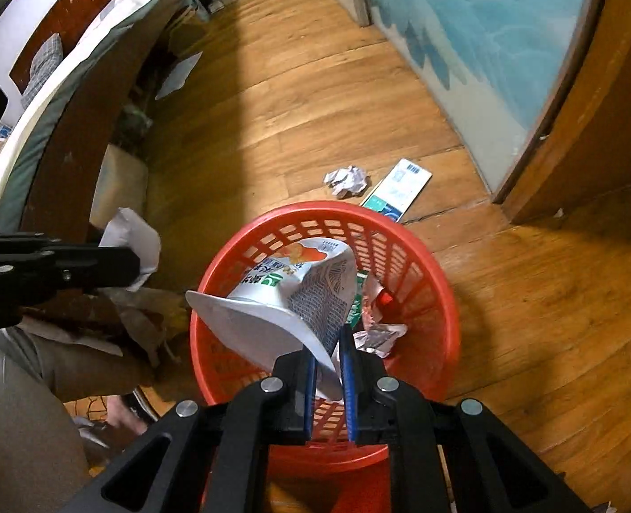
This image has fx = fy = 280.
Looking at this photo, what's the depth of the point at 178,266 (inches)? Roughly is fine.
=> 25
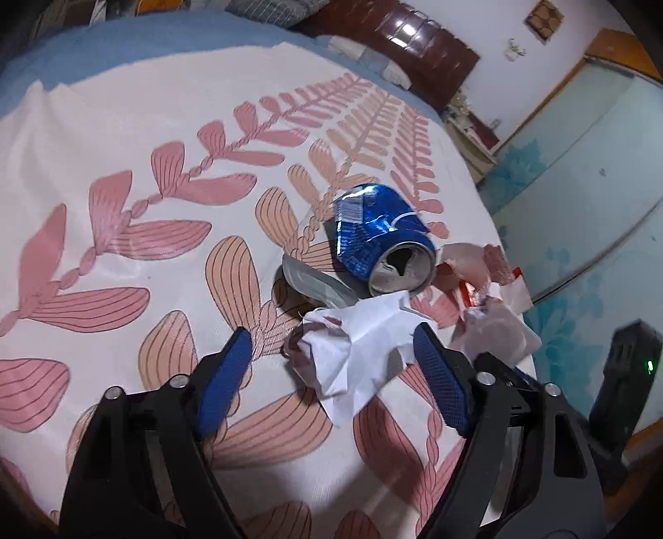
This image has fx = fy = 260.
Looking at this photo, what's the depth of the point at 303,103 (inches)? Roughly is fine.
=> 15
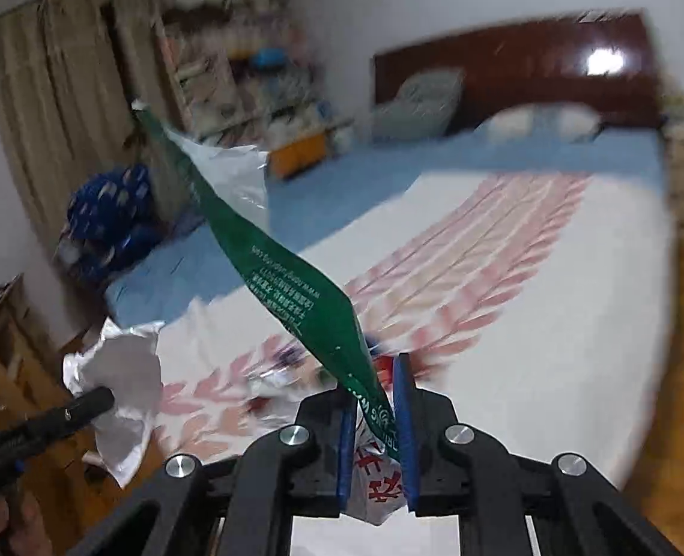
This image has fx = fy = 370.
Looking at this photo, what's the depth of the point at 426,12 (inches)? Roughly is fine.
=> 74
